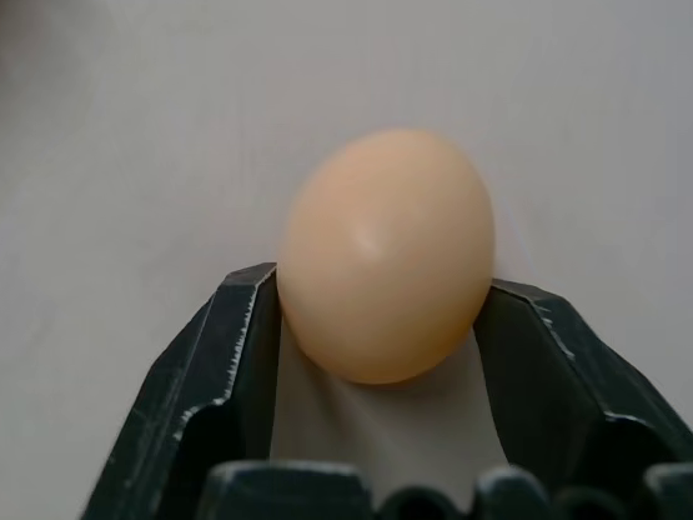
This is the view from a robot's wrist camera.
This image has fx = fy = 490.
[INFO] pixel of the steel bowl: Can't see any steel bowl.
[INFO] lone egg pixel: <385, 254>
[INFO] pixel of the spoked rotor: Not in frame.
